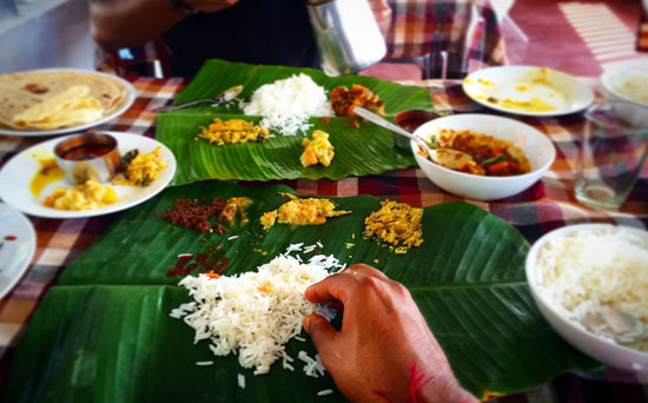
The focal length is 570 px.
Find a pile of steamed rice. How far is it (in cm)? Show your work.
Location: (257, 310)
Edges: (172, 316), (342, 268)
Size in pixels = √((342 − 172)² + (316 − 268)²) = 177 px
Actual size ≈ 15.5 cm
Depth = focal length × actual size / size in pixels = 570 × 15.5 / 177 = 49.9 cm
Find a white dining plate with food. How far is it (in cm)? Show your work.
Location: (528, 91)
Edges: (462, 84), (593, 97)
Size in pixels = √((593 − 462)² + (97 − 84)²) = 132 px
Actual size ≈ 19.6 cm
Depth = focal length × actual size / size in pixels = 570 × 19.6 / 132 = 84.6 cm
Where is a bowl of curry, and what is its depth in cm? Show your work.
Location: (483, 154)
Edges: (412, 151), (554, 159)
Size in pixels = √((554 − 412)² + (159 − 151)²) = 142 px
Actual size ≈ 16.5 cm
Depth = focal length × actual size / size in pixels = 570 × 16.5 / 142 = 66.2 cm
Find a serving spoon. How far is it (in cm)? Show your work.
Location: (423, 146)
Edges: (354, 108), (473, 159)
Size in pixels = √((473 − 354)² + (159 − 108)²) = 129 px
Actual size ≈ 15.2 cm
Depth = focal length × actual size / size in pixels = 570 × 15.2 / 129 = 67.2 cm
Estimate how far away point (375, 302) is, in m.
0.441
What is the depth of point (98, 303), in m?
0.493
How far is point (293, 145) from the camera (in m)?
0.737
